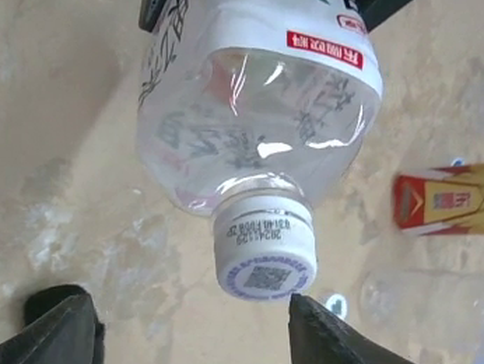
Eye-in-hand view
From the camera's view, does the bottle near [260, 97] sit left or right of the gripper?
right
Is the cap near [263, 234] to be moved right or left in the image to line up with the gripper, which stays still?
left
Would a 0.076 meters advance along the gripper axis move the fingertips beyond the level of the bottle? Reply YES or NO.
YES
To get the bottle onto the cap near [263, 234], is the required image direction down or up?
down
